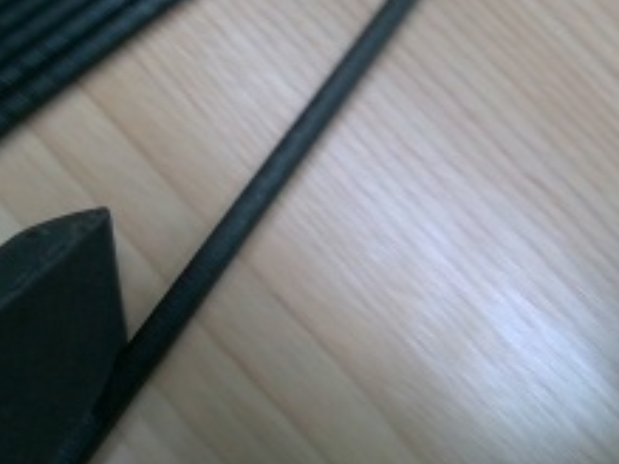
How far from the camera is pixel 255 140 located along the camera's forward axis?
0.11 meters

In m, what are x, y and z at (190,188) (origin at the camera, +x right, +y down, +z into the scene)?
(-0.020, -0.007, 0.105)

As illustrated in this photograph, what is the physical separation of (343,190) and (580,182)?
0.131 feet

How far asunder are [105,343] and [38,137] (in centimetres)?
4.6

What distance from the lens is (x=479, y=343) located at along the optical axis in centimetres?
9.4

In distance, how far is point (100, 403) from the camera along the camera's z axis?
9.6 cm

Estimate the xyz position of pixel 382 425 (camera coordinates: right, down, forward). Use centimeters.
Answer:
(1.1, 2.9, 9.2)

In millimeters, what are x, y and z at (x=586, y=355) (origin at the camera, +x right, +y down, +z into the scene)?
(43, 19, 92)

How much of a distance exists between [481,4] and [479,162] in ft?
0.10

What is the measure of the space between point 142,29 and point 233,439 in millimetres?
73

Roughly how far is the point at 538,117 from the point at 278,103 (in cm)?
4.6

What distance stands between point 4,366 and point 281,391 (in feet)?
0.14

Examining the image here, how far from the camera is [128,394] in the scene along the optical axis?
9.6cm

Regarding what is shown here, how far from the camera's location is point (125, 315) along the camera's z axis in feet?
0.33

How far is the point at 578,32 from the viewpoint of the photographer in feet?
0.35

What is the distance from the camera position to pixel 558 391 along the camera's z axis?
91 millimetres

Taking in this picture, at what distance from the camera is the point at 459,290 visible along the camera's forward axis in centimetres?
9.6

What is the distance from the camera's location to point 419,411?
0.09m

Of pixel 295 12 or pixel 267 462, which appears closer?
pixel 267 462

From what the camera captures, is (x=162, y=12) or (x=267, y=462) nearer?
(x=267, y=462)
